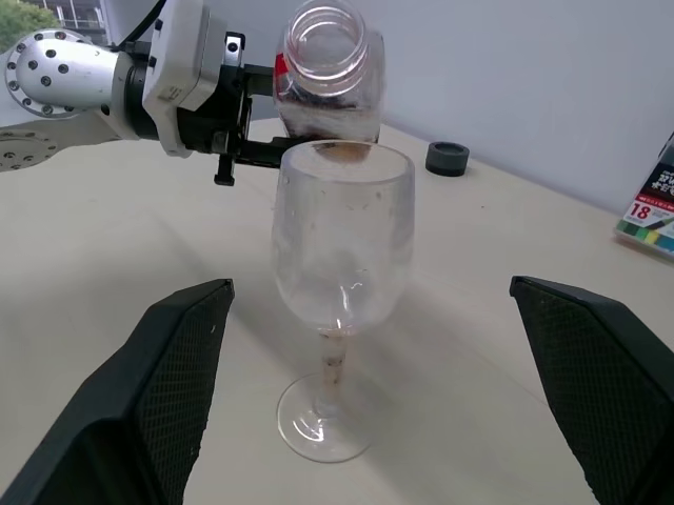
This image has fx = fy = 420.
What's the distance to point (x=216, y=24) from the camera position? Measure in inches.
8.4in, roughly.
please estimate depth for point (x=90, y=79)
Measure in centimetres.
It's about 24.6cm away.
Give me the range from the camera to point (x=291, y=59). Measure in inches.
7.8in.
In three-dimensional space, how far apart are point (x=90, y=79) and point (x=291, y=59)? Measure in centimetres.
Somewhere around 13.5cm.
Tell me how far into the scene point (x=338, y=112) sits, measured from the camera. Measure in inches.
Estimated at 8.6in.
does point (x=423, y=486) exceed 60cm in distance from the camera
No
